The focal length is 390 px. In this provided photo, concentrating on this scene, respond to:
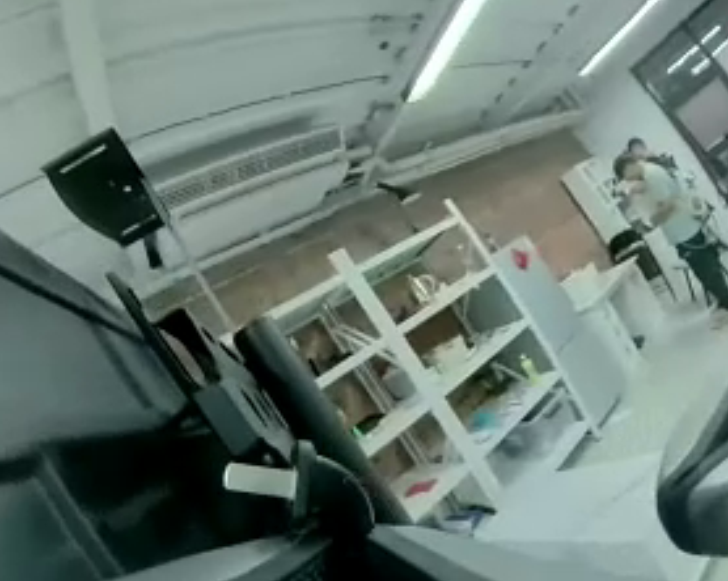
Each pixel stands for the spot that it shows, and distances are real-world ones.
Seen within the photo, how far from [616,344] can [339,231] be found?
8.141 feet

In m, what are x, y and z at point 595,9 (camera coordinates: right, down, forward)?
(2.009, -2.480, 2.887)

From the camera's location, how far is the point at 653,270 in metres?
3.94

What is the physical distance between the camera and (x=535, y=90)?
144.47 inches

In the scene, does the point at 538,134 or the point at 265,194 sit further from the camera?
the point at 538,134

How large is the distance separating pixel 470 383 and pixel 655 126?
4142mm

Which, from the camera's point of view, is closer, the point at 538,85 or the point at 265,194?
the point at 265,194

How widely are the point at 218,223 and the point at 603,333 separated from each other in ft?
9.93

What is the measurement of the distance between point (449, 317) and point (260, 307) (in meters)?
1.46

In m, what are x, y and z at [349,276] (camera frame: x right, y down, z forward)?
(-0.079, -0.082, 2.206)

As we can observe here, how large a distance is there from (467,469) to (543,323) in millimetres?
1233

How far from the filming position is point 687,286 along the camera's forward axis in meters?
3.66

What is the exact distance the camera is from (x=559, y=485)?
1704mm

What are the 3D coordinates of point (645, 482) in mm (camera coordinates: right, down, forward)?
(1081, 692, 1227)

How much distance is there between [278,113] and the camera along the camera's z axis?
2.18 m

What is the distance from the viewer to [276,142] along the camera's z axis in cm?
216.4

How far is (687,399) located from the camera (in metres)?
2.16

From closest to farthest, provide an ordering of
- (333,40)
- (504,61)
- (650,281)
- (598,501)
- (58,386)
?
1. (58,386)
2. (598,501)
3. (333,40)
4. (504,61)
5. (650,281)

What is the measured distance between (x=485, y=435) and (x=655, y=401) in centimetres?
136.7

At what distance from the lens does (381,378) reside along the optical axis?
264.8 cm

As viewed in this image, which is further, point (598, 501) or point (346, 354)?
point (346, 354)

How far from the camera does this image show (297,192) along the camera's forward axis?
8.571 feet

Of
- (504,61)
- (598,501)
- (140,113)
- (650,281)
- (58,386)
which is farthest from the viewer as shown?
(650,281)
